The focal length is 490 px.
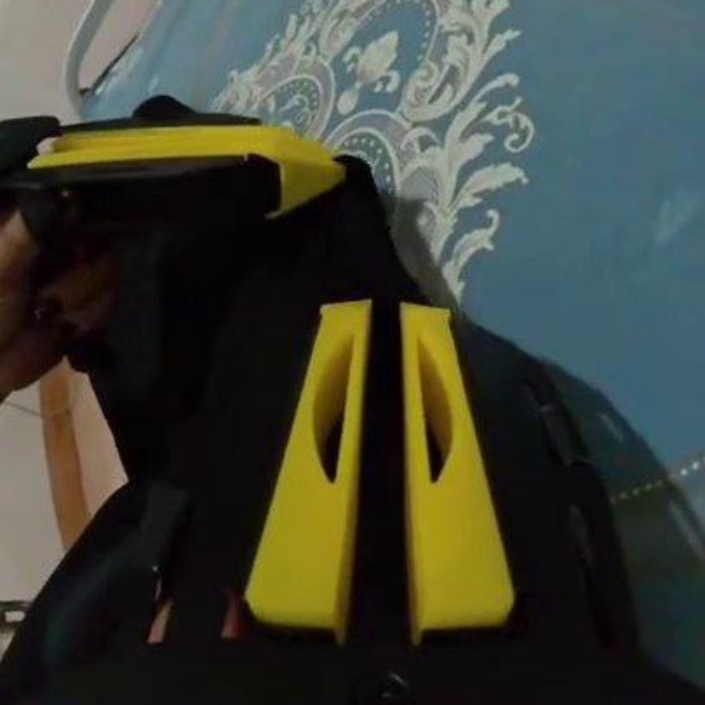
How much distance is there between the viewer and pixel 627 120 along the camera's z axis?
24.0 centimetres

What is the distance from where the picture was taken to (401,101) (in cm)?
37.0

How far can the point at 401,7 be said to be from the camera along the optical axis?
0.385 m

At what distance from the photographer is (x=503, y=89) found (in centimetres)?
30.3

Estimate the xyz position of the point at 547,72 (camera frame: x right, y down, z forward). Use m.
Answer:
(0.130, -0.188, 0.280)

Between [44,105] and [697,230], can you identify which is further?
[44,105]

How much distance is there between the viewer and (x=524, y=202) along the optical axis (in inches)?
11.22

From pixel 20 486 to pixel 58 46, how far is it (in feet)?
10.640

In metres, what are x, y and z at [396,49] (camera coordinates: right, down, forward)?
(0.036, -0.266, 0.382)

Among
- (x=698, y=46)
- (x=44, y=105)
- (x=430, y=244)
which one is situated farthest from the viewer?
(x=44, y=105)

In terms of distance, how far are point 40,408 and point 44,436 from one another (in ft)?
0.897

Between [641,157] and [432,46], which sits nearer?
[641,157]

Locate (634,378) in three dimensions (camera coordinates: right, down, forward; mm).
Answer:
(146, 15, 228)

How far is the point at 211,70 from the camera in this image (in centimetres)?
63.8

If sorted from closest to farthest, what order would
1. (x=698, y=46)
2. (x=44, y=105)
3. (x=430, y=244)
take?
1. (x=698, y=46)
2. (x=430, y=244)
3. (x=44, y=105)

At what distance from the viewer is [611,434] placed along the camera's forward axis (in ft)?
0.768

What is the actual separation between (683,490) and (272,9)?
26.91 inches

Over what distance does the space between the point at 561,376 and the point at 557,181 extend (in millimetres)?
119

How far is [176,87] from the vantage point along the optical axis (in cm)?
72.2

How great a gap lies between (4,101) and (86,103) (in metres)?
3.280

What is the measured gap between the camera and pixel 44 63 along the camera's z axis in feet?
9.971

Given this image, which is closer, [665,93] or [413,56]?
[665,93]
